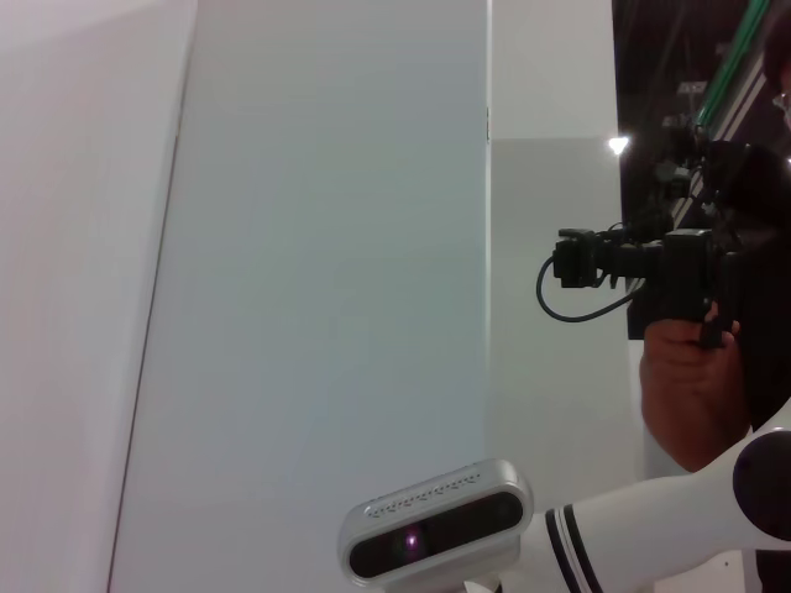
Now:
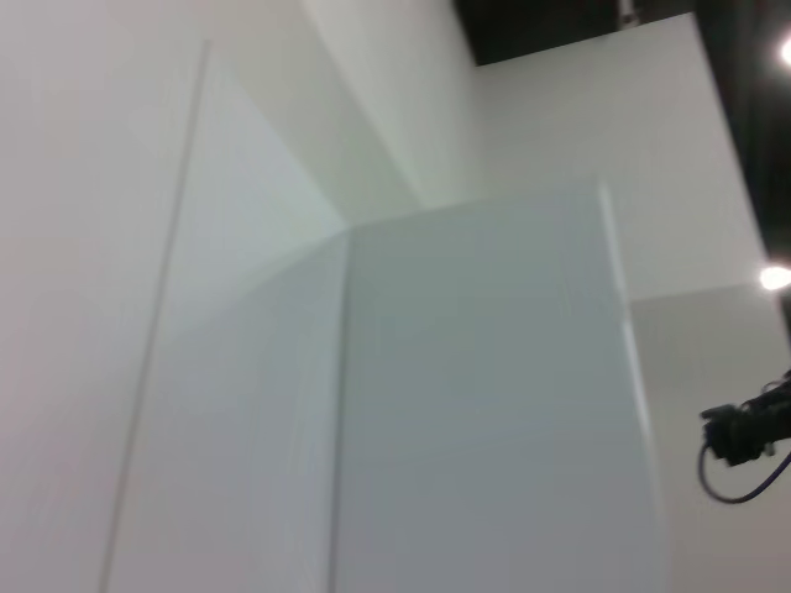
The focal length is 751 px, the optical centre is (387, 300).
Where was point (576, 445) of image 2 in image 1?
[423, 264]
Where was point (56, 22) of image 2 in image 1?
out of view
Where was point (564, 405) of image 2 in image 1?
[417, 223]
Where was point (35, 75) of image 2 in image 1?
out of view
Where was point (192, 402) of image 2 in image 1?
out of view
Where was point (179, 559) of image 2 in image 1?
out of view
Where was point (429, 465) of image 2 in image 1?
[269, 269]
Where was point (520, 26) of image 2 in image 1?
out of view
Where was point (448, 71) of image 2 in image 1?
out of view
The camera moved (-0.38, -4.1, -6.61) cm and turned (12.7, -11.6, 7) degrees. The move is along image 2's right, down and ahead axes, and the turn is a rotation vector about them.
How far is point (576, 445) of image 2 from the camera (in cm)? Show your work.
Match in image 1: (423, 264)
Lens distortion: small
Corrected for the turn = (423, 264) rotated by (-12.7, 11.6, -7) degrees = (586, 419)
Shift in y = 419 − 445 = -26 px
Pixels from centre = 419 − 300 = 119 px
Depth = (focal length × move down − pixels from centre × move ahead) ÷ shift = (751 × (-4.1) − 119 × (-6.61)) ÷ (-26) = (-3079.1 − (-786.59)) ÷ (-26) = -2292.51 ÷ (-26) = 88.2 cm
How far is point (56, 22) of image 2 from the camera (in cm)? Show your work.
Match in image 1: out of view, so can't triangulate
Depth ≈ 63.1 cm
